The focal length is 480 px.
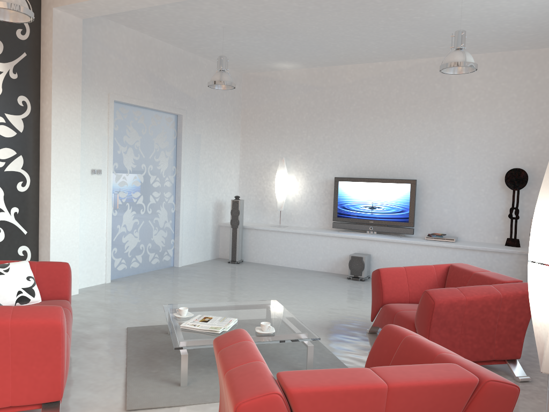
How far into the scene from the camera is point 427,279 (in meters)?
4.52

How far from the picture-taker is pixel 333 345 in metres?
4.32

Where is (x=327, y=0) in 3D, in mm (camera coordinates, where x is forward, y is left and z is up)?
(5312, -596, 2291)

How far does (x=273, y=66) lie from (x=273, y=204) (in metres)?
2.51

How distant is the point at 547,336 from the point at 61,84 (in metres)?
5.29

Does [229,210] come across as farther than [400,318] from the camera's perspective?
Yes

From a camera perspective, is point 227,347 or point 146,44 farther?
point 146,44

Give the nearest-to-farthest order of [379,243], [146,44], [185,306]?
[185,306]
[146,44]
[379,243]

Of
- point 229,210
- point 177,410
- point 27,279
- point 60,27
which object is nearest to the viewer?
point 177,410

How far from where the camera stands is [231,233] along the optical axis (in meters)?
8.28

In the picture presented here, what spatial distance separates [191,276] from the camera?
7086 mm

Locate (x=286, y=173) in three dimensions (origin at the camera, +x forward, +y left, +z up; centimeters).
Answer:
(844, -20, 59)

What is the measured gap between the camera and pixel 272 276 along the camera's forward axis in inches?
289

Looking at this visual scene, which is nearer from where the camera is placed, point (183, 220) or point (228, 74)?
point (228, 74)

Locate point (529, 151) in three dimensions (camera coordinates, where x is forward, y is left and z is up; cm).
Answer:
(692, -372, 80)

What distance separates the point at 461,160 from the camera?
24.2ft

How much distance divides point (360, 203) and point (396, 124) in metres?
1.43

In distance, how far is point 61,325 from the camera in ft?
9.00

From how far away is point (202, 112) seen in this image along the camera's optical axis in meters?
8.14

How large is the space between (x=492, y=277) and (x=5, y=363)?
3610 mm

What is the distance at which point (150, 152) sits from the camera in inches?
283

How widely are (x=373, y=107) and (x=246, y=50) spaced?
2.31 m

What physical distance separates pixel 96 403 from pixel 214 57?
6197 millimetres
